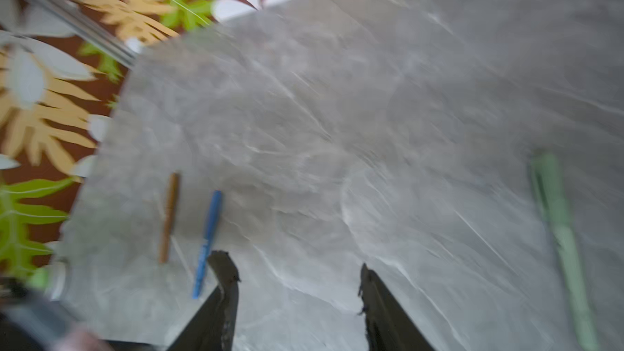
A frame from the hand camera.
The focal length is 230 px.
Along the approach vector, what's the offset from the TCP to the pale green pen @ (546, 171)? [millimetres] 112
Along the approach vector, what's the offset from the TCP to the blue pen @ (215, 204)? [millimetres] 223
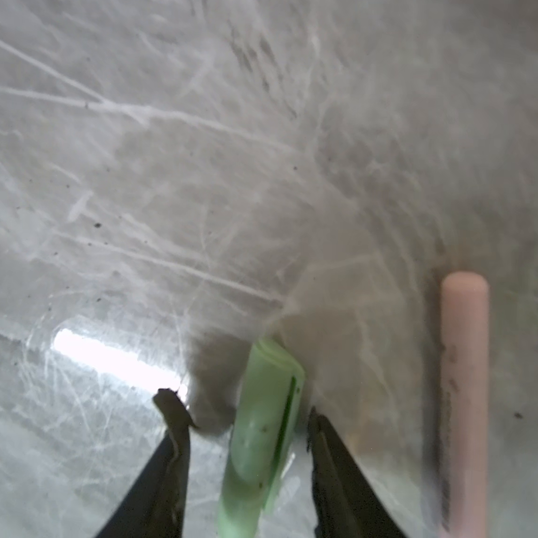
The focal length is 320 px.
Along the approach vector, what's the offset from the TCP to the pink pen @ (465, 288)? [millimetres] 6
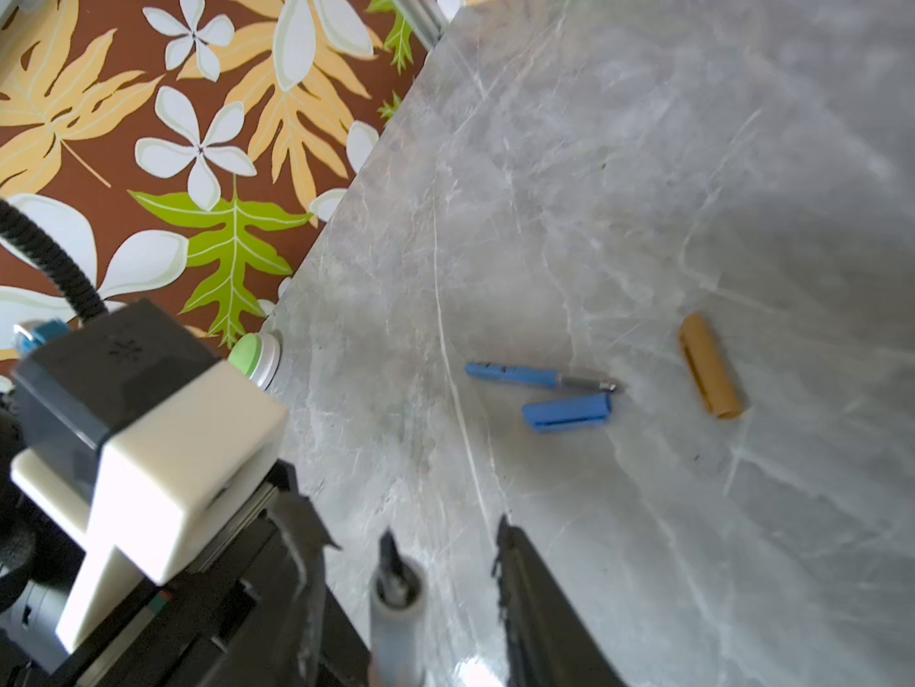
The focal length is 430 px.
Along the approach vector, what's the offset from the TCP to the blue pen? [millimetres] 189
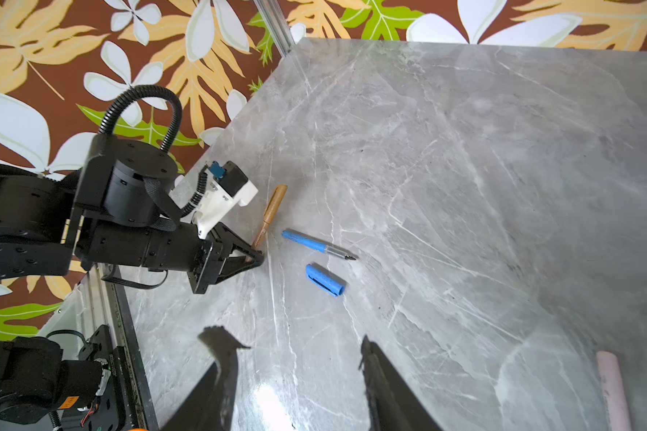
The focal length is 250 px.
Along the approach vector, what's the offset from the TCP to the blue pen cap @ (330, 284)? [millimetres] 175
